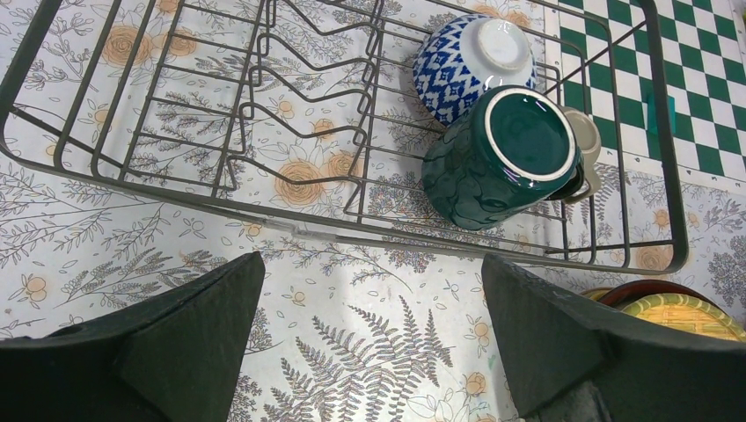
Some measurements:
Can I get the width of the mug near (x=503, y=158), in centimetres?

7.8

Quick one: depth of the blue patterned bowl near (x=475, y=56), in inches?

11.9

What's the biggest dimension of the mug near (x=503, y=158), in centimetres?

11.6

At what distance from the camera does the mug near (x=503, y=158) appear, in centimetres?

23.8

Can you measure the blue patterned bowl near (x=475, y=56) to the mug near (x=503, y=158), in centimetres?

11.3

